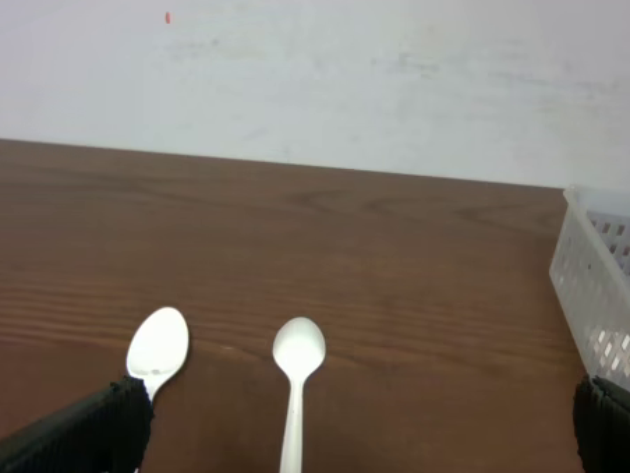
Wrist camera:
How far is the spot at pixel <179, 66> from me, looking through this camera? Roughly 56.4cm from the viewpoint.
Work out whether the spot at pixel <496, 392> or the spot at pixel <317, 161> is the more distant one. I'd go with the spot at pixel <317, 161>.
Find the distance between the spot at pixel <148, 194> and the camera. Approximately 51.8cm.
